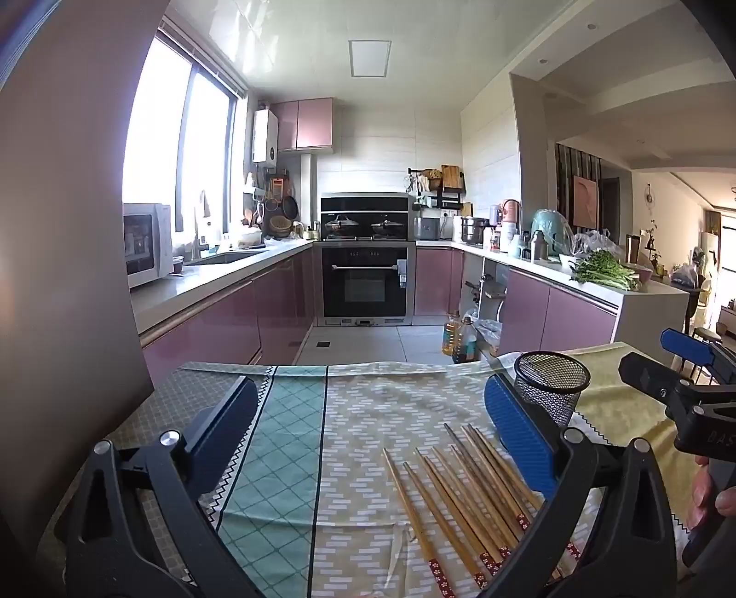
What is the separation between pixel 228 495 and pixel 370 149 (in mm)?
3000

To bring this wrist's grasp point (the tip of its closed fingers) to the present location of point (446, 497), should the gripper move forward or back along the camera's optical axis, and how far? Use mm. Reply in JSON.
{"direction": "forward", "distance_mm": 64}

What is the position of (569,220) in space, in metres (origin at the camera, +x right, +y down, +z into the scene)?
(2.517, -0.985, 2.845)

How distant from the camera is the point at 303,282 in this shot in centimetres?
217.7

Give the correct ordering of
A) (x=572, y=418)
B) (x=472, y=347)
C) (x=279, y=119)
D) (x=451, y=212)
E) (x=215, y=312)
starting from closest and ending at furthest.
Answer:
(x=572, y=418) < (x=215, y=312) < (x=472, y=347) < (x=279, y=119) < (x=451, y=212)

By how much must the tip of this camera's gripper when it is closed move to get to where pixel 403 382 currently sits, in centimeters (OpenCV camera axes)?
(4.6, 8.3, 25.2)

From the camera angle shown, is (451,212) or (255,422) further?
(451,212)

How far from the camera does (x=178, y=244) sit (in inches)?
46.10

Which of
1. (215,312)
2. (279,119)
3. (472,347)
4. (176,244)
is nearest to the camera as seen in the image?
(215,312)

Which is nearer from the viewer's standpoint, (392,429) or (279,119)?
(392,429)

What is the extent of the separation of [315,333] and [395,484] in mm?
2233

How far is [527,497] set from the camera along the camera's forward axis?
0.175 m

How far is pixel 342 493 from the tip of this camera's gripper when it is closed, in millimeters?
156

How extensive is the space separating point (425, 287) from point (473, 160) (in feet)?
4.477

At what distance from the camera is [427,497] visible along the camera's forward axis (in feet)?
0.647

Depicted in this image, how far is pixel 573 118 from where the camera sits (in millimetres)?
2007

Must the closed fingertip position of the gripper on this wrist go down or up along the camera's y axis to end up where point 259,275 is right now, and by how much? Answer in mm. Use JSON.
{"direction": "up", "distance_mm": 137}

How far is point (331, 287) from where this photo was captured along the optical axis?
2.450 m

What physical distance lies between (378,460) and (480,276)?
5.869ft

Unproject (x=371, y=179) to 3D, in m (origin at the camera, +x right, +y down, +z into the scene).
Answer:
(0.005, -1.213, 2.721)

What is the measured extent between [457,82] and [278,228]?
217.0 cm

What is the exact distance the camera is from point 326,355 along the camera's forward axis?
2000mm

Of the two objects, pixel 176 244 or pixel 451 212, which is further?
pixel 451 212

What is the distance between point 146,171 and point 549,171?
12.674 feet

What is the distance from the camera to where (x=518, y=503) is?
17.3 centimetres

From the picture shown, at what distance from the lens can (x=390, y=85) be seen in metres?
2.020

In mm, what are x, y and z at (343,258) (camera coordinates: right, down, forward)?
(-235, -337, 2391)
